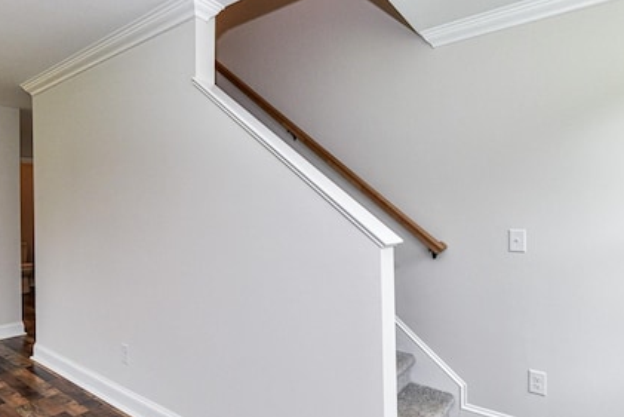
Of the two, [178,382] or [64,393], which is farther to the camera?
[64,393]

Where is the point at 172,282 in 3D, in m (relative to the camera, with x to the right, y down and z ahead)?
(-0.78, 0.41, 2.20)

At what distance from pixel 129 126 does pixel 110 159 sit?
29 centimetres

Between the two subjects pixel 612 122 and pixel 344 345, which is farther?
pixel 612 122

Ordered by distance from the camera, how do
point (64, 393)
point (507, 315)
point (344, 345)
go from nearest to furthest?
1. point (344, 345)
2. point (507, 315)
3. point (64, 393)

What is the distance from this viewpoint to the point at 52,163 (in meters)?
3.13

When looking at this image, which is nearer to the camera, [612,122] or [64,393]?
[612,122]

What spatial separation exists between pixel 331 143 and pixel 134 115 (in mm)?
1279

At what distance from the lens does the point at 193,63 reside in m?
2.14

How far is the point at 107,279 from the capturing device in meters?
2.62

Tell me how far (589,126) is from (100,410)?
3.16 m

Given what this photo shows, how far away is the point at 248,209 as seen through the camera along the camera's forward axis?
188cm

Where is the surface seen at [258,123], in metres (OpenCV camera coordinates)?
(-0.26, -0.40, 1.92)

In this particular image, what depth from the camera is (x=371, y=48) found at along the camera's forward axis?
2.67m

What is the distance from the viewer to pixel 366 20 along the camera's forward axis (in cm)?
268

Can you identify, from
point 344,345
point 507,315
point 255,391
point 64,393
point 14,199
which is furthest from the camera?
point 14,199

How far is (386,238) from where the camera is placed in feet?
4.84

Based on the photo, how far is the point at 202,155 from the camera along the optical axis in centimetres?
207

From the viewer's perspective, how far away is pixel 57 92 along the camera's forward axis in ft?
10.1

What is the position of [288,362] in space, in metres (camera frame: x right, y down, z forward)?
(-0.11, 0.68, 1.74)

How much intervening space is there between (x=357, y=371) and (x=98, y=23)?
7.75 ft

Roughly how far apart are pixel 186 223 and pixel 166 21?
3.67 feet

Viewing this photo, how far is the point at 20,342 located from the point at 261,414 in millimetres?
3268
